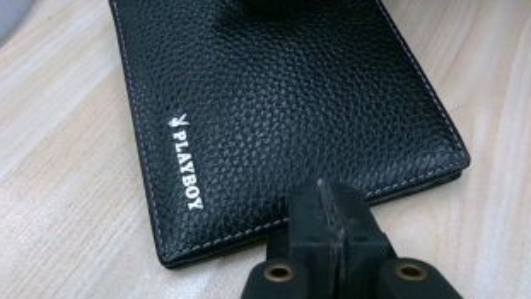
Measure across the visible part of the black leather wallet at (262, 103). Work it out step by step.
Real size ≈ 9.8 cm
Edge pixels: (135, 128), (422, 74)
Size in the image = √((422 - 135)² + (128 - 74)²) = 292 px
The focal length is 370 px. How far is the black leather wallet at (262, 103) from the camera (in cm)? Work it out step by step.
Depth = focal length × real size / size in the image = 370 × 9.8 / 292 = 12.4 cm
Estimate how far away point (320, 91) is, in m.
0.125
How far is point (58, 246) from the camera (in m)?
0.113
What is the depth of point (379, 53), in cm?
13.1
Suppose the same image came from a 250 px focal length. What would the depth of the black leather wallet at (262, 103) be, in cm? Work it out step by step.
Depth = focal length × real size / size in the image = 250 × 9.8 / 292 = 8.4 cm
